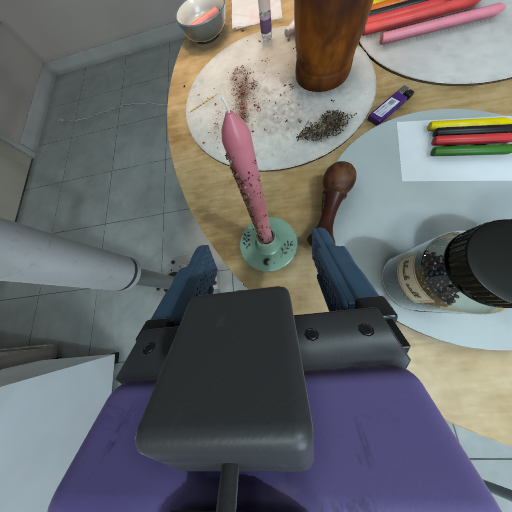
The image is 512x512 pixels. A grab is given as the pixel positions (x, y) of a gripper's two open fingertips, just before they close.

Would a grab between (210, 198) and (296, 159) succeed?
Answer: No

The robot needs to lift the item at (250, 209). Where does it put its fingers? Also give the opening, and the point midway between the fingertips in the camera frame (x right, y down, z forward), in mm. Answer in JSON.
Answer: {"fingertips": [[193, 185], [288, 126]], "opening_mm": 65, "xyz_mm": [-8, -58, 108]}

